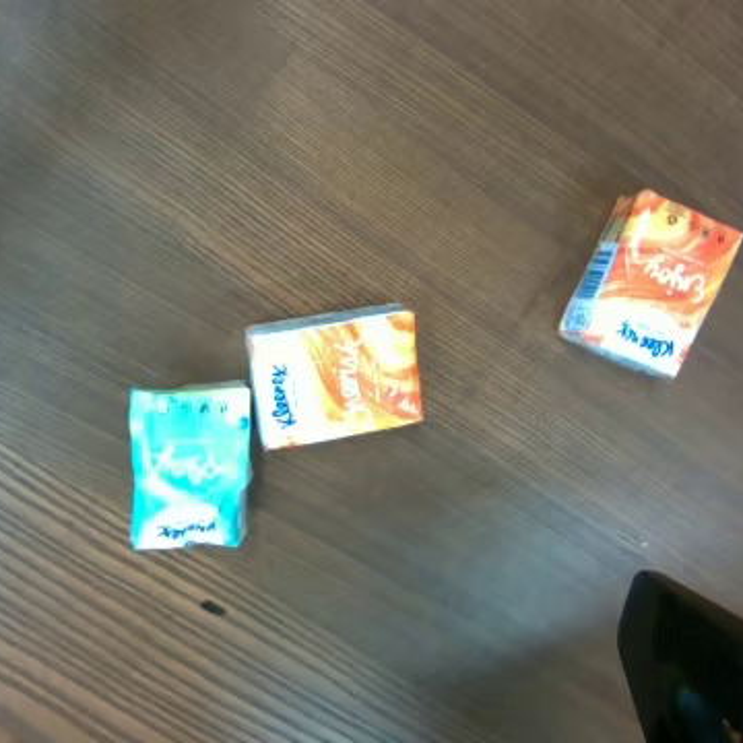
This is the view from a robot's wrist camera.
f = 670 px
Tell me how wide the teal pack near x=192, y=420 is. 4.8 cm
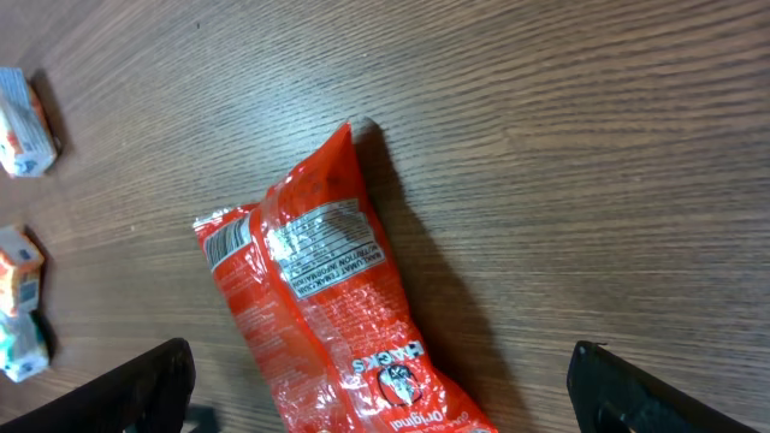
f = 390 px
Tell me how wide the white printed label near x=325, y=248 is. 4.1 cm
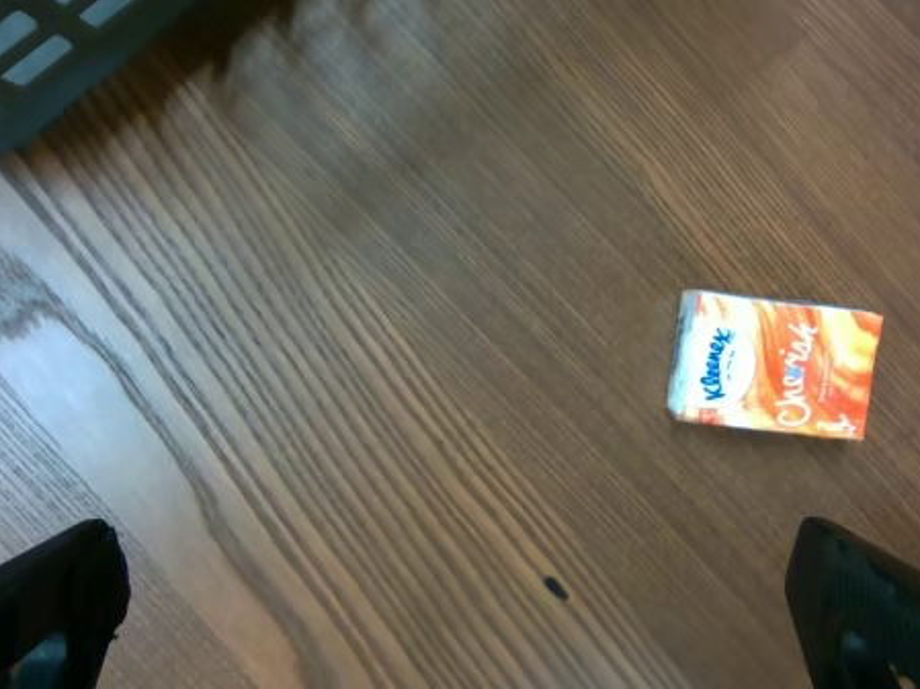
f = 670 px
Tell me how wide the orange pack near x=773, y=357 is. 4.9 cm
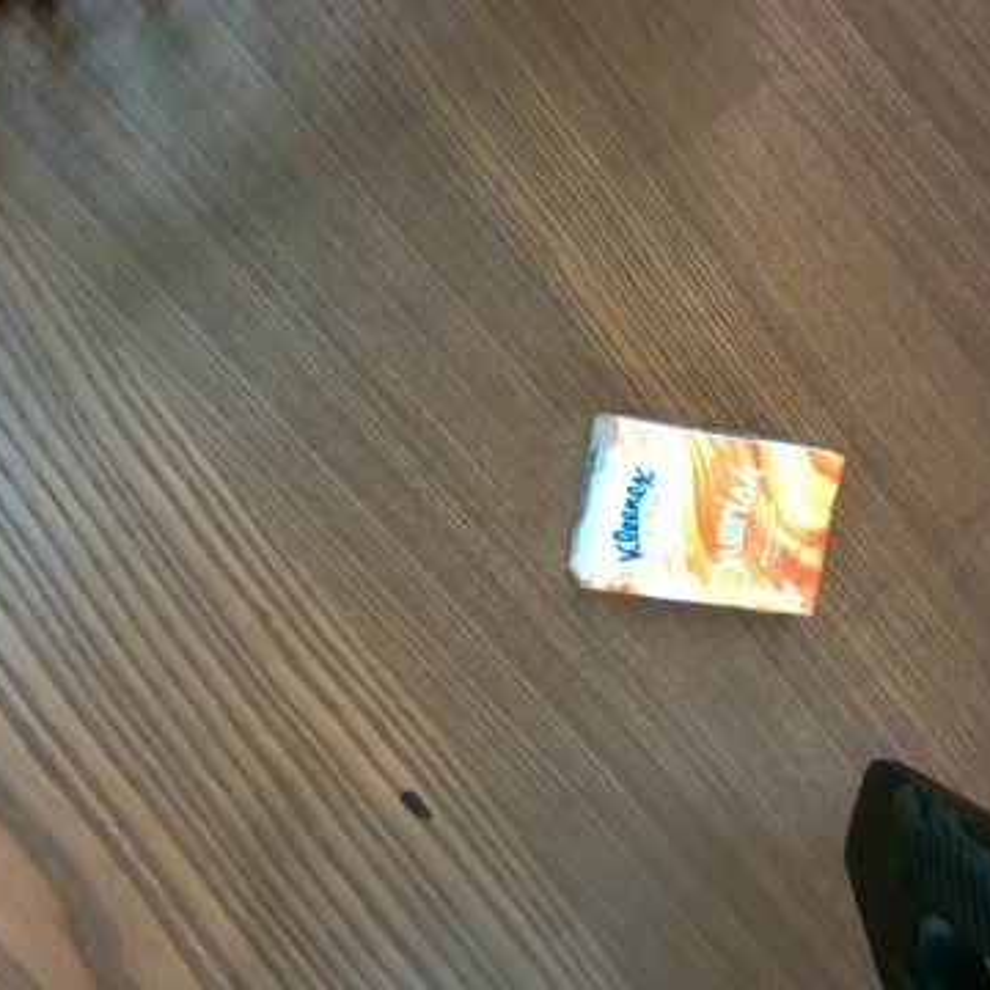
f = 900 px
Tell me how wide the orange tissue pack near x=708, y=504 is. 5.0 cm
